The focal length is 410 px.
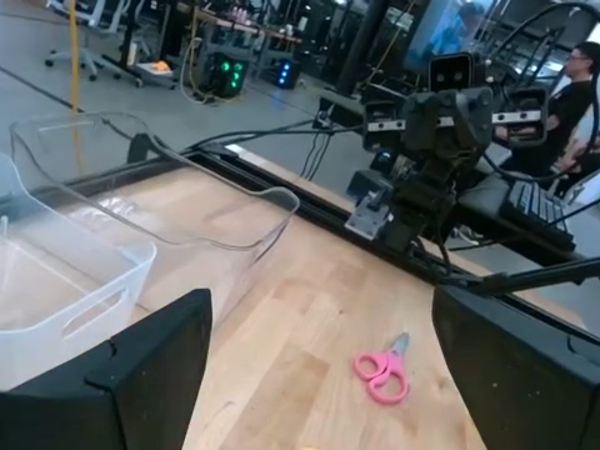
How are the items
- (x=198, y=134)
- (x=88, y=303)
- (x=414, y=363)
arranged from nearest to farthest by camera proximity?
(x=88, y=303) < (x=414, y=363) < (x=198, y=134)

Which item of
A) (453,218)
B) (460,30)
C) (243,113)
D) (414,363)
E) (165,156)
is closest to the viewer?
(414,363)

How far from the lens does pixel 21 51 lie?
3.561 meters

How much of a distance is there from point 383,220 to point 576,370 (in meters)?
0.663

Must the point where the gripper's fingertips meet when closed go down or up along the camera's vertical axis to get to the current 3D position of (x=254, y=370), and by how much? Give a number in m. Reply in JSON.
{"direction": "down", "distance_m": 0.108}

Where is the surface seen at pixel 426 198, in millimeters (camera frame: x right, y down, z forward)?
(183, -39, 596)

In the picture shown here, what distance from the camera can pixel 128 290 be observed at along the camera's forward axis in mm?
294

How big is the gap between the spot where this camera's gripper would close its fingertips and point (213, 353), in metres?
0.274

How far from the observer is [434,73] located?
463mm

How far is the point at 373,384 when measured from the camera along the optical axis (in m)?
0.389

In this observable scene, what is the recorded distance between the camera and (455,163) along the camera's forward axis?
0.542 metres

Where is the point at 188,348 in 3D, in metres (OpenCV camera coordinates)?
(-0.024, 0.027, 0.087)

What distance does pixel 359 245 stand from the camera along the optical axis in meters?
0.652

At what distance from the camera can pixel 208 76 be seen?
4.269 metres

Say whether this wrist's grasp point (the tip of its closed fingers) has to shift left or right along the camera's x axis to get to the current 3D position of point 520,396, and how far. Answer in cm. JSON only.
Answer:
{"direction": "right", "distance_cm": 3.5}

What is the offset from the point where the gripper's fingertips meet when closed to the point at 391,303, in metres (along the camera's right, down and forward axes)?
(0.115, 0.083, 0.430)

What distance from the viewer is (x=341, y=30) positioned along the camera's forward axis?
14.385ft

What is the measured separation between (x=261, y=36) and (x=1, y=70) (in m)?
2.524

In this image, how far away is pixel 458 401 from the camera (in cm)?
42.0

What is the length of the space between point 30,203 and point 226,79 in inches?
169.11

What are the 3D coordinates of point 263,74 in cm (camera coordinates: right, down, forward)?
(-42.9, -172.8, 464.3)

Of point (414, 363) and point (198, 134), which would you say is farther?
point (198, 134)

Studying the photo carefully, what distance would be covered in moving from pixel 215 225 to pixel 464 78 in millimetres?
349

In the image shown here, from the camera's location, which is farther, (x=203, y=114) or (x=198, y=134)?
(x=203, y=114)

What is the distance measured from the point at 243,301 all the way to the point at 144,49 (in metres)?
4.295

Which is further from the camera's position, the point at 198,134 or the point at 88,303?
the point at 198,134

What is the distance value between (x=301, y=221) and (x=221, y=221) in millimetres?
147
